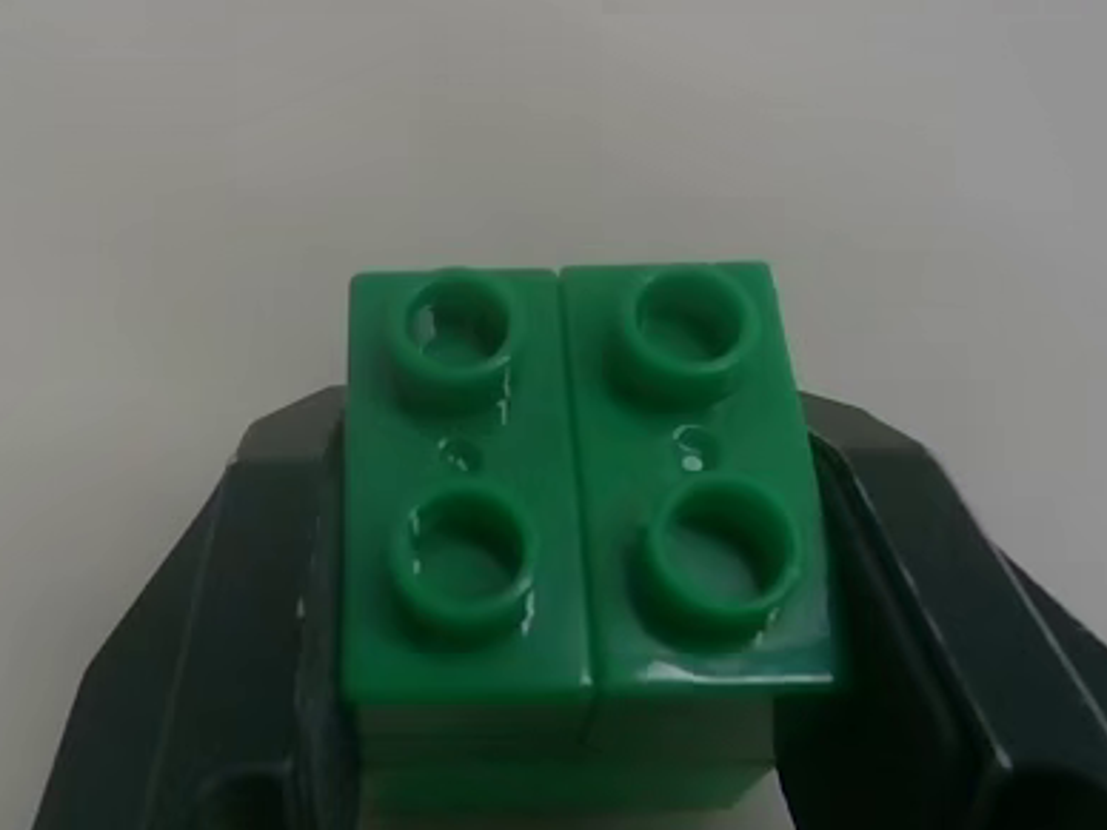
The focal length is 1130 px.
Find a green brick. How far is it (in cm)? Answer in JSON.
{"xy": [466, 634], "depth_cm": 6.7}
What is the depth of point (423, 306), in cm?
7.9
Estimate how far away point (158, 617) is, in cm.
6.4
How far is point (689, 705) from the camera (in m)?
0.069
